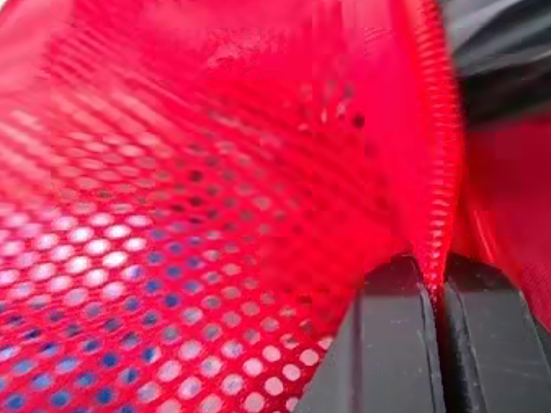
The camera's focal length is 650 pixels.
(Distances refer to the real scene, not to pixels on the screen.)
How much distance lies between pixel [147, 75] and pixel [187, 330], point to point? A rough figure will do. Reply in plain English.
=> The straight-line distance between pixel [147, 75] and pixel [187, 330] is 7 cm.
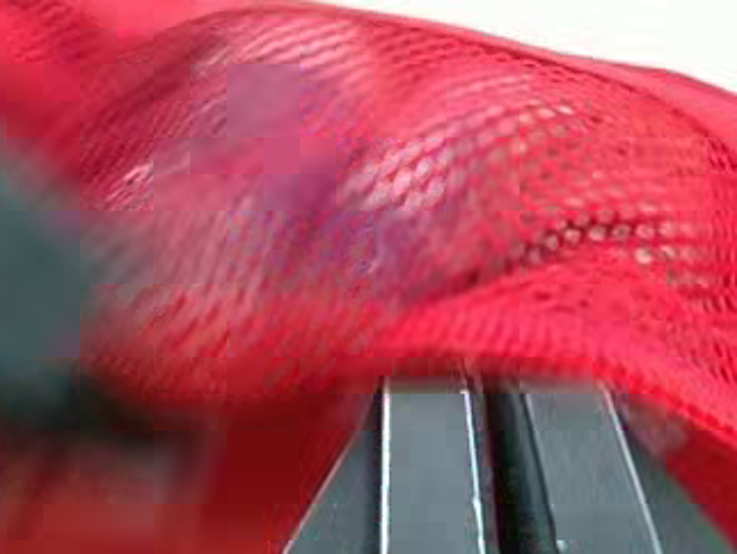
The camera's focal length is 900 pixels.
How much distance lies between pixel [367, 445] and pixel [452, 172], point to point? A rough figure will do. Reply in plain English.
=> The straight-line distance between pixel [367, 445] and pixel [452, 172] is 4 cm.
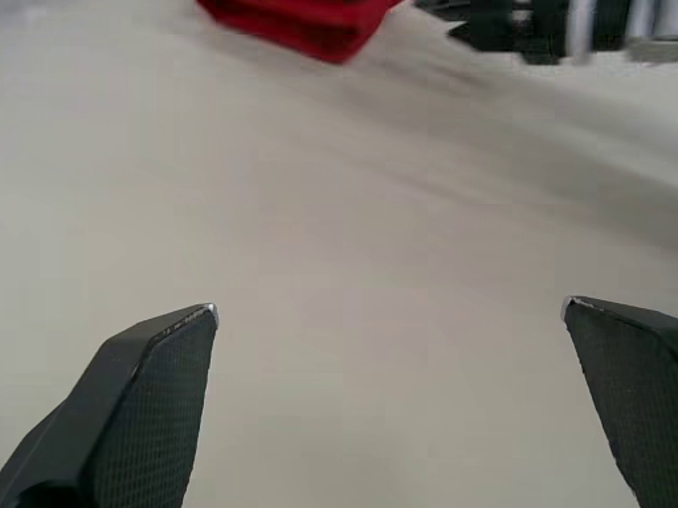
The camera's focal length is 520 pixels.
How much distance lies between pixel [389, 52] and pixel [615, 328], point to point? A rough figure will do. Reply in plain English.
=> The straight-line distance between pixel [389, 52] and pixel [615, 328] is 39 cm.
